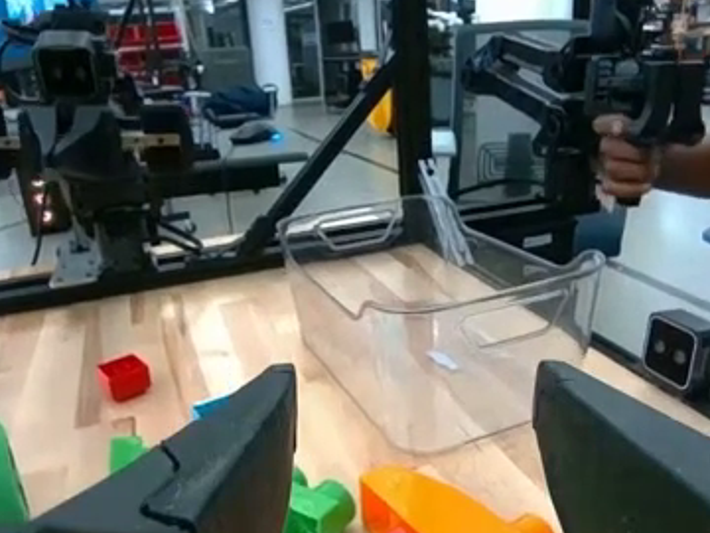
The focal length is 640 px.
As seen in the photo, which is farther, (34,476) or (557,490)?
(34,476)

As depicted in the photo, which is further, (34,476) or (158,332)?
(158,332)

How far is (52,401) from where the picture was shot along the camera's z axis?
0.500 m

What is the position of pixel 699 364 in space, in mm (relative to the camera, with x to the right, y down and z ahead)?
(227, 64, 416)

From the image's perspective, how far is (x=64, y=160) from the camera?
473 mm

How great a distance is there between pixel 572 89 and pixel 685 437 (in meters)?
0.830

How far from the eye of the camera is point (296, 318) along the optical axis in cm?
61.7

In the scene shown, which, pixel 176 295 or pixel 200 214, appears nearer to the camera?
pixel 176 295

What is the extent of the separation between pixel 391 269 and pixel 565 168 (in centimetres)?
31.4

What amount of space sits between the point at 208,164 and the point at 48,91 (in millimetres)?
608

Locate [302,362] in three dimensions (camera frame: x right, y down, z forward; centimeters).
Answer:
(-4.4, 8.0, 53.5)

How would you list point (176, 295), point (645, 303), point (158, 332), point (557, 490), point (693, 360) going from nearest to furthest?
point (557, 490) < point (693, 360) < point (158, 332) < point (176, 295) < point (645, 303)

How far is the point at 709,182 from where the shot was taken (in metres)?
0.767

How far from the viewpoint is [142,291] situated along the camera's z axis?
72.2cm

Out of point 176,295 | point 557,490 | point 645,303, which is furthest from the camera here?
point 645,303

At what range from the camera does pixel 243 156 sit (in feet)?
3.877

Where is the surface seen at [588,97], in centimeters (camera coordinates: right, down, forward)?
(29.1, -21.0, 79.5)

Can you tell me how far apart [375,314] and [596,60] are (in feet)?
1.778

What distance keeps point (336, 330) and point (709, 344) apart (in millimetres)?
250

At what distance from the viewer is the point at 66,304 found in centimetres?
69.7

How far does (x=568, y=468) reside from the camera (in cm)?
9.1

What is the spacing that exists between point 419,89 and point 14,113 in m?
0.436

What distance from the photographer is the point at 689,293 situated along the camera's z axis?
2.523 metres
